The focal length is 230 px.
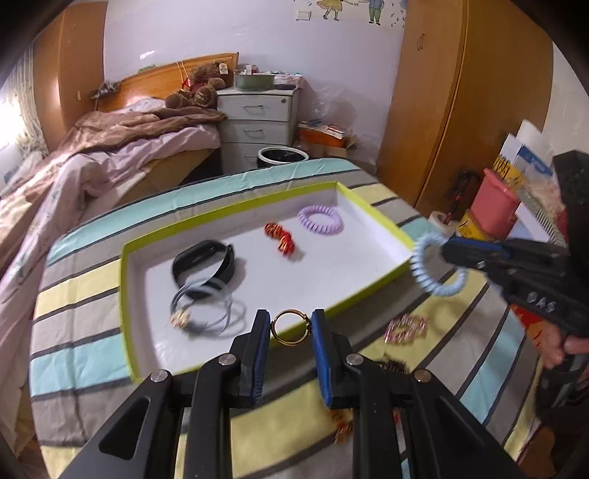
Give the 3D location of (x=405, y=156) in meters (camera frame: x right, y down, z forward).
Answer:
(0.578, -0.519, 0.967)

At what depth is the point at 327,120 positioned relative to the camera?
1.313 metres

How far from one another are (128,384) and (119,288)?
0.270ft

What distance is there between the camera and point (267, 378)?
0.152 m

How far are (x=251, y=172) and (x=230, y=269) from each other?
211 mm

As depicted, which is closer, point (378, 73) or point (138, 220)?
point (138, 220)

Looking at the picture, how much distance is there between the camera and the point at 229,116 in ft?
3.228

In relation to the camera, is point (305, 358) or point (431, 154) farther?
point (431, 154)

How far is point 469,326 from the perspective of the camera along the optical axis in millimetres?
188

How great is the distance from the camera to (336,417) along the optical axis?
133 mm

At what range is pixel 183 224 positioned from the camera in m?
0.221

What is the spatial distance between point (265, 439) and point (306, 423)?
3.1cm

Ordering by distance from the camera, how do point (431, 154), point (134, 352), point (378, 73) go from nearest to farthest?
1. point (134, 352)
2. point (431, 154)
3. point (378, 73)

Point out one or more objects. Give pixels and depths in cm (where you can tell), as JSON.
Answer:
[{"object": "purple coil ring", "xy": [320, 219]}, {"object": "black band", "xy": [204, 264]}, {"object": "white tray", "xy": [372, 240], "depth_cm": 26.5}, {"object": "pink sparkly clip", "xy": [405, 328], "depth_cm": 18.6}, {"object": "small gold ring", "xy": [291, 326]}]

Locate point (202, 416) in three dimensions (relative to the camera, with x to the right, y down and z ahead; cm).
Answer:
(-2.4, 4.3, 4.7)

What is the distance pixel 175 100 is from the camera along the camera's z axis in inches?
35.39

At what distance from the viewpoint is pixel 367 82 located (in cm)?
110.0

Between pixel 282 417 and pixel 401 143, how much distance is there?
1.292m
